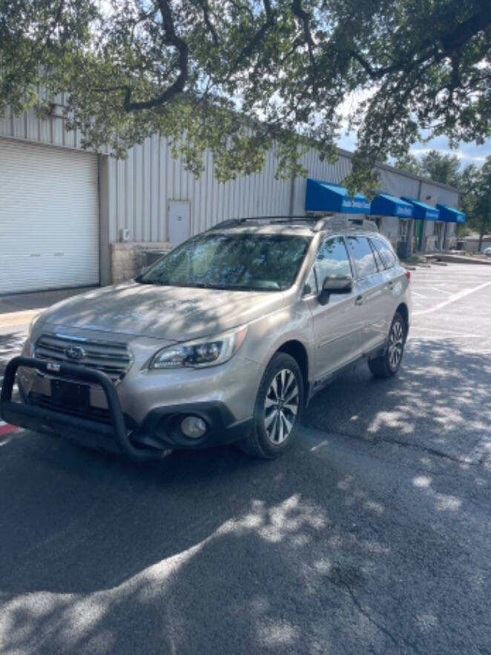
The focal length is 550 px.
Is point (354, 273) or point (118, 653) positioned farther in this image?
point (354, 273)

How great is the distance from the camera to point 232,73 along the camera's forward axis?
10.2m

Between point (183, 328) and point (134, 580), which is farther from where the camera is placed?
point (183, 328)

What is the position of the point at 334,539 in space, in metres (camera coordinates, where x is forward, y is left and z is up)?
(3.21, -0.53, -1.25)

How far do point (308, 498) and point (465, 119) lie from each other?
10.2 metres

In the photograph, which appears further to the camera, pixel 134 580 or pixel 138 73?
pixel 138 73

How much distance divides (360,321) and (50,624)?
392 cm

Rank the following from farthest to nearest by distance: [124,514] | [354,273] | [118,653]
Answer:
[354,273] → [124,514] → [118,653]

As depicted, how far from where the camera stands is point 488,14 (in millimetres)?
8649

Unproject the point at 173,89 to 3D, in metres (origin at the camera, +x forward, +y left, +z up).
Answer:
(10.05, 1.32, 4.34)

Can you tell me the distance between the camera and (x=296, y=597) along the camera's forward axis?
8.84 feet

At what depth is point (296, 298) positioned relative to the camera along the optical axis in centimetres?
440

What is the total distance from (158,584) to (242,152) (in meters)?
10.2

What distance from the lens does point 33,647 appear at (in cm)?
232

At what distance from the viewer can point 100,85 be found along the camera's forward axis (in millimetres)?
10619

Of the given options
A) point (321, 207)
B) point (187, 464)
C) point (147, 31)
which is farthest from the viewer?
point (321, 207)

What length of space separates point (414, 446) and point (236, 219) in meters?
2.96

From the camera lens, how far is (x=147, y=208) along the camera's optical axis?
14701 millimetres

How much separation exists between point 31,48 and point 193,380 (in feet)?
27.1

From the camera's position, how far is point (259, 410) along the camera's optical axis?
387 cm

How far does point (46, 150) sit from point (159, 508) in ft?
35.4

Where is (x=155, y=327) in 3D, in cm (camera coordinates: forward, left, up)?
(370, 61, 0)

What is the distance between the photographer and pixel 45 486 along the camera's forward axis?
3700 mm
